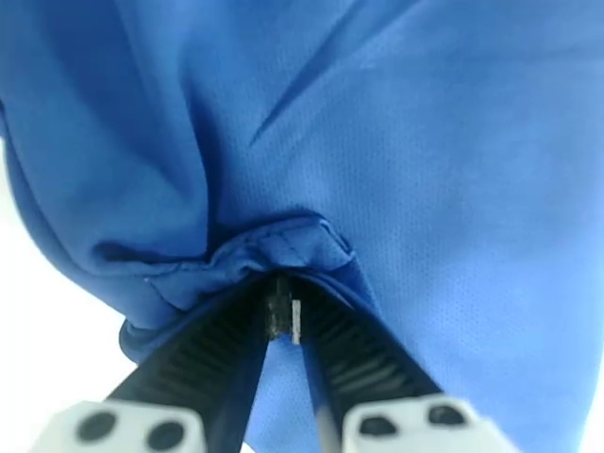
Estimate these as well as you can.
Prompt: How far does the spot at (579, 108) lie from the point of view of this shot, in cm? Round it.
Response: Roughly 10 centimetres.

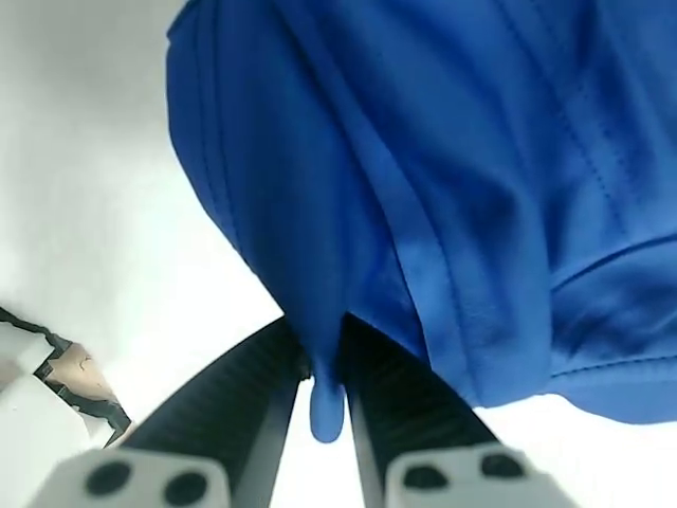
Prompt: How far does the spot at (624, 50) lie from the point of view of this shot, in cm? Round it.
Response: Roughly 12 centimetres.

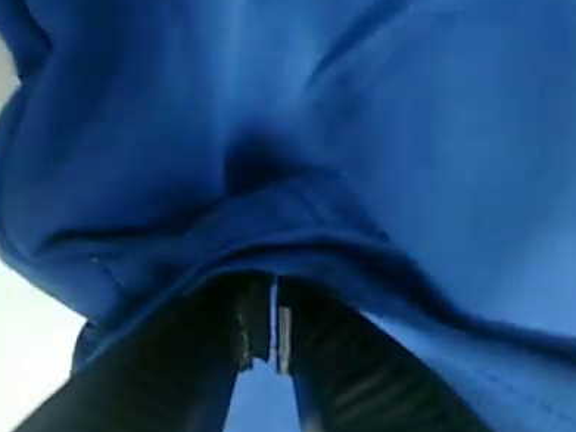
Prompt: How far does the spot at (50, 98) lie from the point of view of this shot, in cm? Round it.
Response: Roughly 13 centimetres.

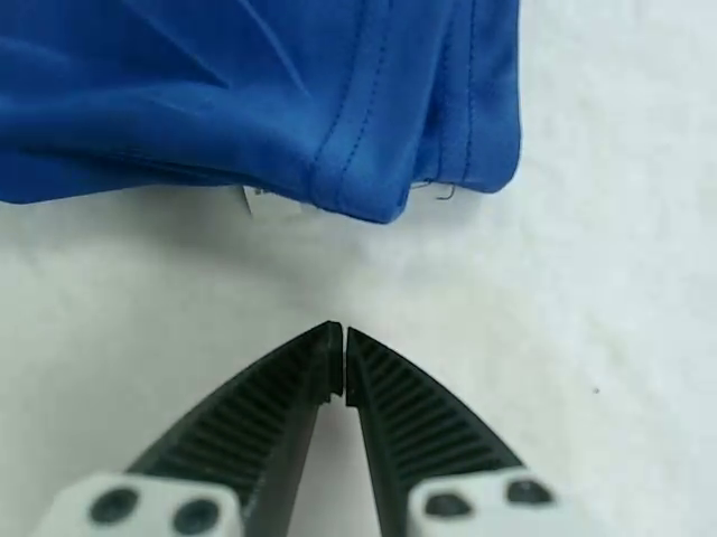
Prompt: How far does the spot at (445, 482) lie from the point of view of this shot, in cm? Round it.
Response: Roughly 8 centimetres.

